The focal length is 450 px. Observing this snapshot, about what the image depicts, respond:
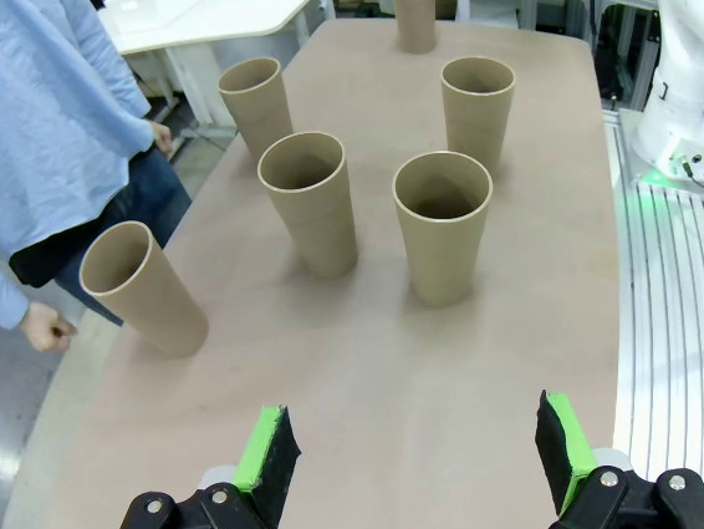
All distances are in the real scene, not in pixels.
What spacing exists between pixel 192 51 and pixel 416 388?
1973mm

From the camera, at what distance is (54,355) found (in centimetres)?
163.1

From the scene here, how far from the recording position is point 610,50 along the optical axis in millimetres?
2029

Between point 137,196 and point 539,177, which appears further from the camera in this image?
point 137,196

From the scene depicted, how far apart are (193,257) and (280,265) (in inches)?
5.23

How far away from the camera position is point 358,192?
612 mm

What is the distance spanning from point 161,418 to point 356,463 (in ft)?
0.750

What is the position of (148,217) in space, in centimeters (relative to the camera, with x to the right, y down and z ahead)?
(-39.3, -9.3, 80.6)

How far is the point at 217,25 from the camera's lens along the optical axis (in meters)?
1.128

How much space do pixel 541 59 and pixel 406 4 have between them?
28.2 centimetres

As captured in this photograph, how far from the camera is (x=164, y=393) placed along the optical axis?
1.563 feet

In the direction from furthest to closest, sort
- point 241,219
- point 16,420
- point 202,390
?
point 16,420
point 241,219
point 202,390

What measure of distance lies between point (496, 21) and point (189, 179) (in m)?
1.636

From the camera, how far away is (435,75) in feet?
2.492

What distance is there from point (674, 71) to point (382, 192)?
0.585 metres

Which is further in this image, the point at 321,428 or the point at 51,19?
the point at 51,19

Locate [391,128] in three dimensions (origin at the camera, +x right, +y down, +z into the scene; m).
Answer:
(0.060, -0.213, 0.684)

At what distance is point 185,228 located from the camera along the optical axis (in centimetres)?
62.8

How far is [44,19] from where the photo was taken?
0.445m

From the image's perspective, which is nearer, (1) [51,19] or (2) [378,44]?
(1) [51,19]

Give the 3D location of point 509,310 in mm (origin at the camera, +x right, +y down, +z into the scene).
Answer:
(173, 50, 474)

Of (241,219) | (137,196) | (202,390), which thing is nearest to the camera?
(202,390)

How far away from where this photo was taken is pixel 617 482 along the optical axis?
7.7 cm
